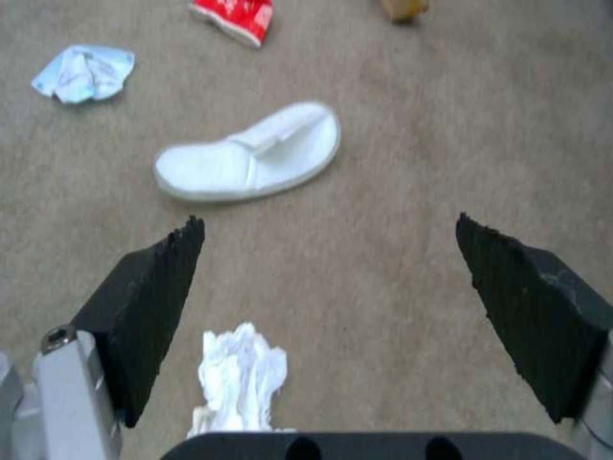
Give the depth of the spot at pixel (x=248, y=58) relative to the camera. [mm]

573

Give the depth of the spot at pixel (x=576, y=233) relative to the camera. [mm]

462

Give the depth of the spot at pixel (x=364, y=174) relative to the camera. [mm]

476

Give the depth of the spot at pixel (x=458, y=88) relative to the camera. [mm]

601

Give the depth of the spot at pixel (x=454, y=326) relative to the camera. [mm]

379

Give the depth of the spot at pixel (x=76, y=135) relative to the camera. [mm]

450

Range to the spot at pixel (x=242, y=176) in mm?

419

